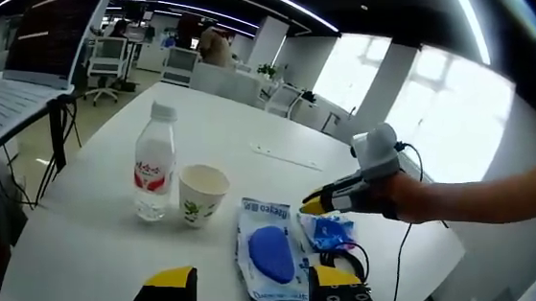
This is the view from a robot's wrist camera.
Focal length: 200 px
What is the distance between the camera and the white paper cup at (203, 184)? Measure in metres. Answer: Roughly 0.308 m.
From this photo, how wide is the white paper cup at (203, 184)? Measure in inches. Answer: Probably around 2.4 in.
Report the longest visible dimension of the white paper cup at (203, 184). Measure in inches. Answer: Approximately 3.5 in.
